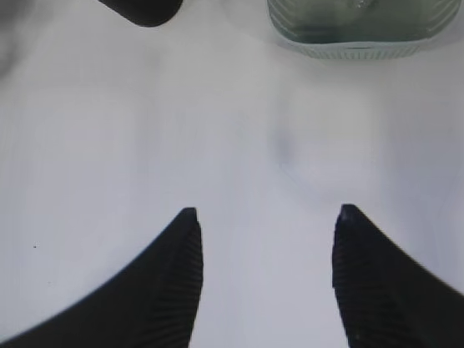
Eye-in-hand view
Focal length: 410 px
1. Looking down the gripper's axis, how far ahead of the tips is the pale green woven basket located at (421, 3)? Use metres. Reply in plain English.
Around 0.300 m to go.
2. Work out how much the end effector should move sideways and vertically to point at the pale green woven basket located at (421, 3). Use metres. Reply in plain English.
Correction is 0.154 m right and 0.022 m up.
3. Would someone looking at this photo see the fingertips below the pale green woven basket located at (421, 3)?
Yes.
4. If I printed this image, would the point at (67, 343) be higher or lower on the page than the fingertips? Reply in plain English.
The point at (67, 343) is lower in the image.
